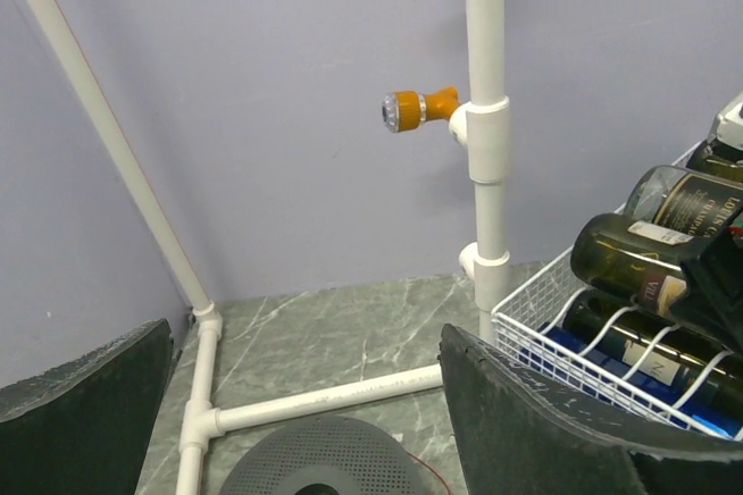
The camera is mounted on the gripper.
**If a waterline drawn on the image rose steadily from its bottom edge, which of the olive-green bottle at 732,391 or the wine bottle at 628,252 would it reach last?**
the wine bottle

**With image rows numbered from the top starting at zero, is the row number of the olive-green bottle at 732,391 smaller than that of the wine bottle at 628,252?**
no

